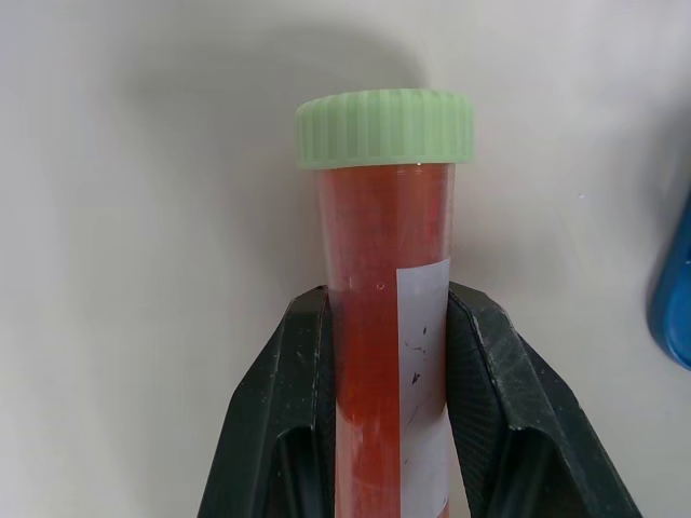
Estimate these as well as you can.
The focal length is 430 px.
closest to cam between the spot at 411,227 and the spot at 509,99?
[A] the spot at 411,227 [B] the spot at 509,99
=> A
Less than 10 cm between the lens and the spot at 248,379?
[A] Yes [B] No
=> A
Is the red test tube at 383,313 at less than 10 cm from the camera?
[A] No [B] Yes
=> B
Distance from the spot at 314,345 to the red test tube at 383,313?
=> 1.5 cm
What's the depth to the spot at 421,239?
[A] 12.6 cm [B] 7.5 cm [C] 4.5 cm [D] 21.2 cm
=> B
Between the spot at 619,109 and the spot at 314,345, what's closest to the camera?
[A] the spot at 314,345 [B] the spot at 619,109
=> A
what is distance of the spot at 282,337 to the camera
[A] 3.5 cm [B] 7.2 cm
=> B
